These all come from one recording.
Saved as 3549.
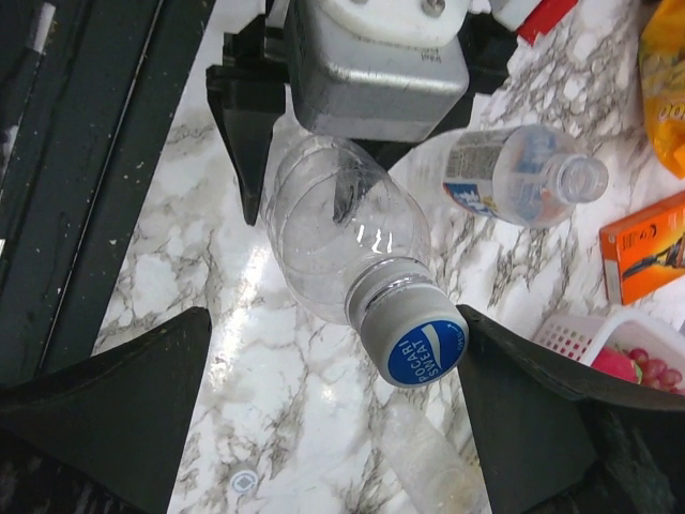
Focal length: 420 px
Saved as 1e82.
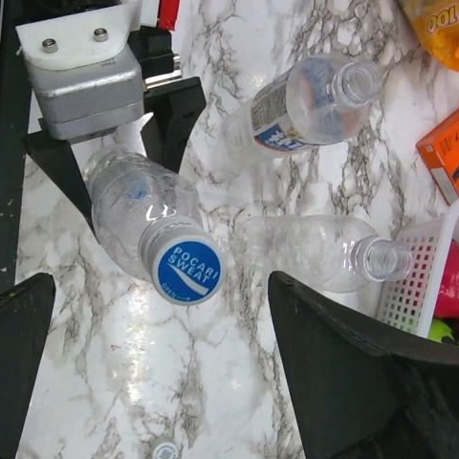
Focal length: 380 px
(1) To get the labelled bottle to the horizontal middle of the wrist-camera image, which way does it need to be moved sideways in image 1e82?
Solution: left
